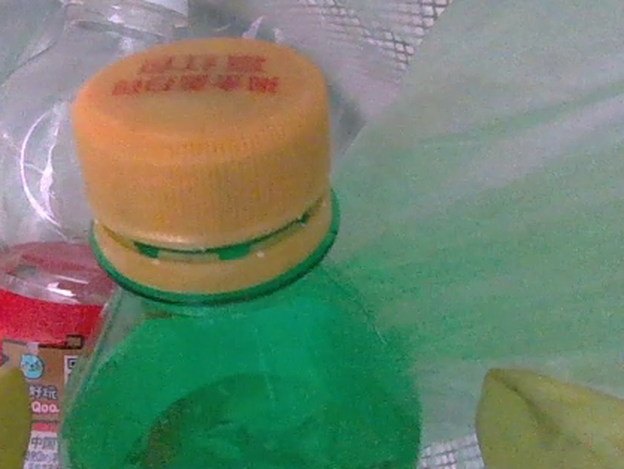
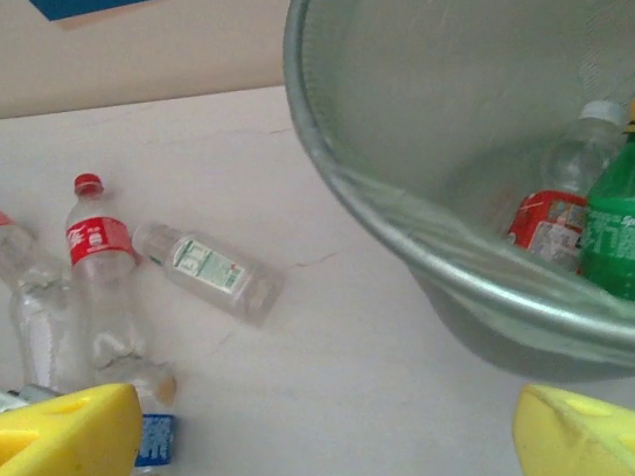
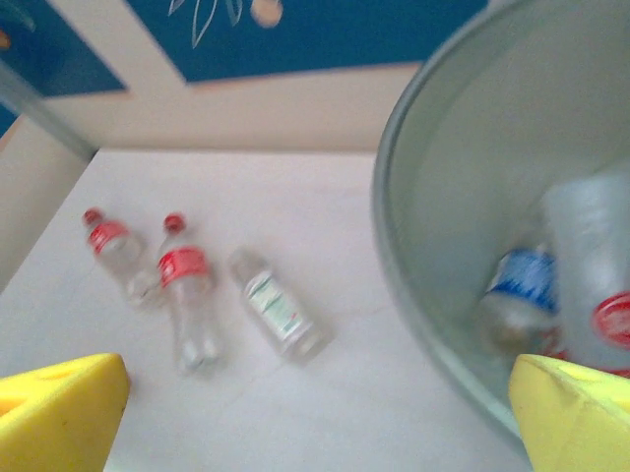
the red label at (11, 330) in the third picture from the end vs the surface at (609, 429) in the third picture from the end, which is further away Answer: The red label at (11, 330) in the third picture from the end.
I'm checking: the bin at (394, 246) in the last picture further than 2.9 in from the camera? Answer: Yep.
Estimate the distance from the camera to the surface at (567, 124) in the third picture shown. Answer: 9.8 in.
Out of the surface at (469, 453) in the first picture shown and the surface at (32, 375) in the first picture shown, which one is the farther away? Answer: The surface at (469, 453) in the first picture shown.
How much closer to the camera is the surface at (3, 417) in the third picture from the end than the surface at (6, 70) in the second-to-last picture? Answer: 21.4 in.
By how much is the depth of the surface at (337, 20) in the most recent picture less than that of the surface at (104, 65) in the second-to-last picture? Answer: 7.4 in.
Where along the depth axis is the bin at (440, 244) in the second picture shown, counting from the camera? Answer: 5.2 in.
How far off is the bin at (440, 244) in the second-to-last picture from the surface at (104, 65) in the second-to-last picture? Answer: 23.7 in.
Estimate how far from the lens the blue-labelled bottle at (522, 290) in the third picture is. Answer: 11.8 in.
